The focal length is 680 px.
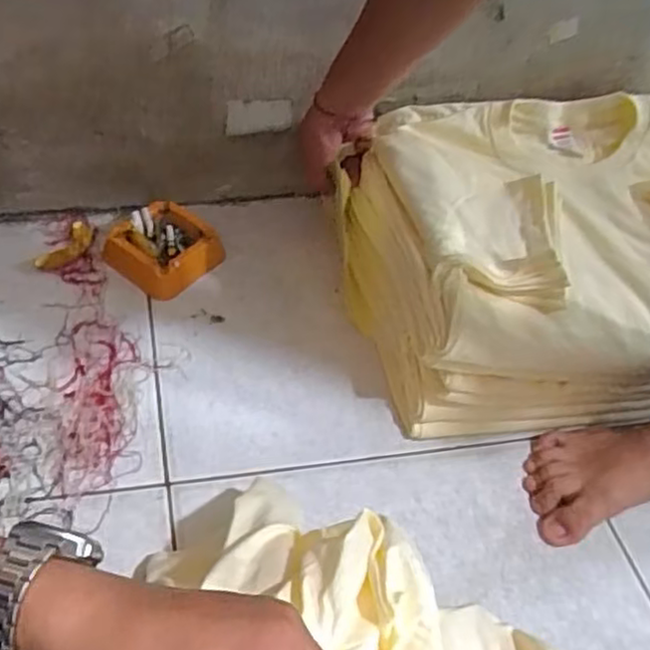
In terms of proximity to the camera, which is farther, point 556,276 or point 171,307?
point 171,307

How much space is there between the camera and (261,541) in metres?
0.46

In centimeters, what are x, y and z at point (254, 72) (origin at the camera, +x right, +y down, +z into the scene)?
(-7.7, -27.4, 72.2)

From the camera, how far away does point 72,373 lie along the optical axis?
66.9 centimetres

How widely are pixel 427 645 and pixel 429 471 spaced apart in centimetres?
28.9

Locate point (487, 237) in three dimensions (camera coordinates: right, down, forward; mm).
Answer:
(153, -85, 671)

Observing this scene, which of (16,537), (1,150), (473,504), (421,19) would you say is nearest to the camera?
(16,537)

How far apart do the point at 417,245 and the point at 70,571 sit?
1.487 ft

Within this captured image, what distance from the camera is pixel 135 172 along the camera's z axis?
793 millimetres

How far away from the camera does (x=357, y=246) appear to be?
761mm

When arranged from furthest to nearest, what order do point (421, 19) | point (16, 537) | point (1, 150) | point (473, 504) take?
point (1, 150) > point (473, 504) > point (421, 19) > point (16, 537)

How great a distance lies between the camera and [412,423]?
0.67 meters

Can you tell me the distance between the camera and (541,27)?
2.456 ft

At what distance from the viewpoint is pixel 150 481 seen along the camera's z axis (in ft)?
2.02

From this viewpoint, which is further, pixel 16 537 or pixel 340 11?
pixel 340 11

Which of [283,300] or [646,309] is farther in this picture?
[283,300]

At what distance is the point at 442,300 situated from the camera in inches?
23.79

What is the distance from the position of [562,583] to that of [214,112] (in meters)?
0.57

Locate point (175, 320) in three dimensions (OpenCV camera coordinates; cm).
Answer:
(-16.3, -0.6, 72.8)

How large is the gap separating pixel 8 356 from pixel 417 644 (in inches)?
19.14

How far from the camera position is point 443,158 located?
2.318 ft

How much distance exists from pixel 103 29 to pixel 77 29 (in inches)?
1.00

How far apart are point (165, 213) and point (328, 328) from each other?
0.24 metres
